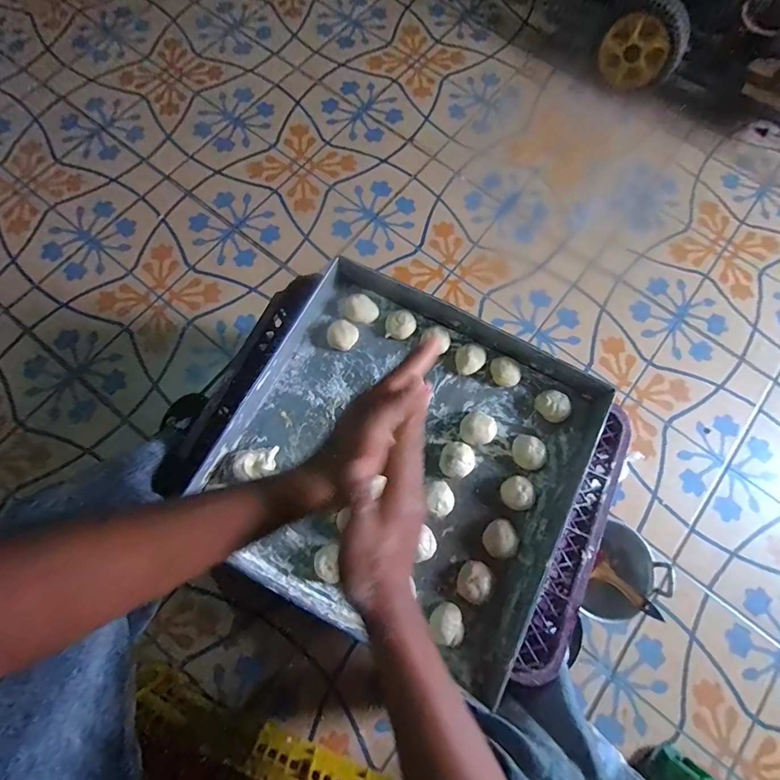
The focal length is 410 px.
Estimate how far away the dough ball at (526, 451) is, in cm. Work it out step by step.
Edges: (528, 435), (528, 472)
True size ≈ 5.4 cm
Size in the image = 472 - 435 = 37 px
Depth = focal length * true size / size in the image = 410 * 5.4 / 37 = 59.8 cm
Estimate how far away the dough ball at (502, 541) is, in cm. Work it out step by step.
Edges: (500, 518), (500, 559)
True size ≈ 5.6 cm
Size in the image = 559 - 518 = 41 px
Depth = focal length * true size / size in the image = 410 * 5.6 / 41 = 56.0 cm
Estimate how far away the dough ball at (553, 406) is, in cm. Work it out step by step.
Edges: (534, 407), (571, 407)
True size ≈ 5.6 cm
Size in the image = 571 - 534 = 37 px
Depth = focal length * true size / size in the image = 410 * 5.6 / 37 = 62.1 cm
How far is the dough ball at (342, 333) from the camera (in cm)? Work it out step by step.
Edges: (325, 335), (359, 335)
True size ≈ 5.2 cm
Size in the image = 359 - 325 = 34 px
Depth = focal length * true size / size in the image = 410 * 5.2 / 34 = 62.7 cm
